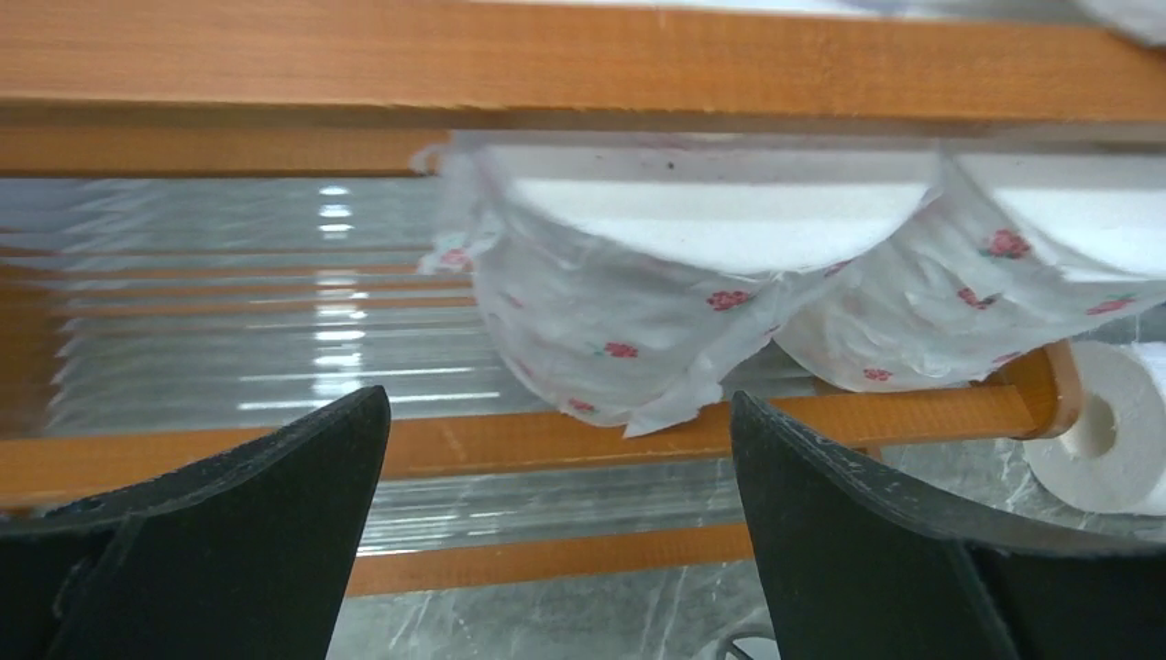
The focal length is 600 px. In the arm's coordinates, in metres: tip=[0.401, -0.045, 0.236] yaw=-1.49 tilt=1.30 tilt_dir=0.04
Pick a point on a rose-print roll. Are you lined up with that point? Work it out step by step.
Rose-print roll: at (1022, 260)
Spot straight below the gripper: (537, 457)
Error right in the image ≈ 0.107 m
Error up in the image ≈ 0.029 m
Image right, in the arm's axes = (cos(yaw), sin(yaw)) = (cos(-1.49), sin(-1.49)) = (0.081, -0.997)
Image up, in the arm's axes = (-sin(yaw), cos(yaw)) = (0.997, 0.081)
Move = error right × image right + error up × image up = 0.107 × (0.081, -0.997) + 0.029 × (0.997, 0.081) = (0.038, -0.104) m
New position = tip + move = (0.401, -0.045) + (0.038, -0.104) = (0.439, -0.149) m
Length of the move = √(0.038² + (-0.104)²) = 0.111 m
Lined up (within 0.02 m)? 0.111 ≥ 0.02, so no
